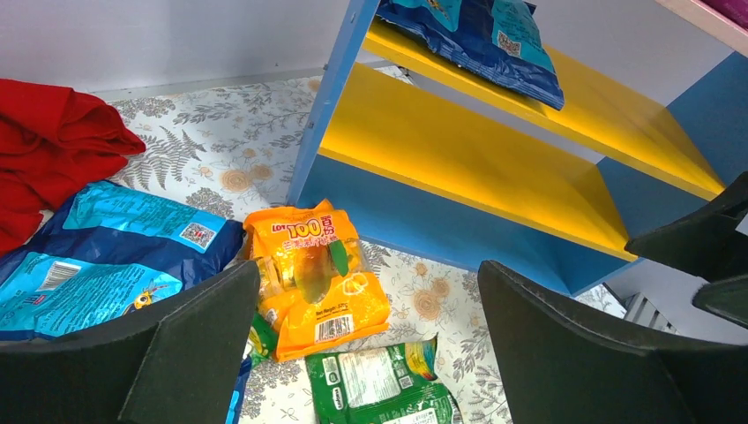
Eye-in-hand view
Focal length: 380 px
Question: How far forward must the end effector still travel before its fingertips come level with the green candy bag at [377, 386]? Round it.
Answer: 4 cm

Question: Say whether the orange candy bag at [323, 306] is left of the gripper. True or false?
Answer: True

Question: State the distance between the gripper fingertips and the red cloth at [66, 137]. Round it.
Answer: 41 cm

Question: Along the gripper's pointing direction, how far is the fingertip plane from the orange candy bag at [323, 306]? Round it.
Answer: 10 cm

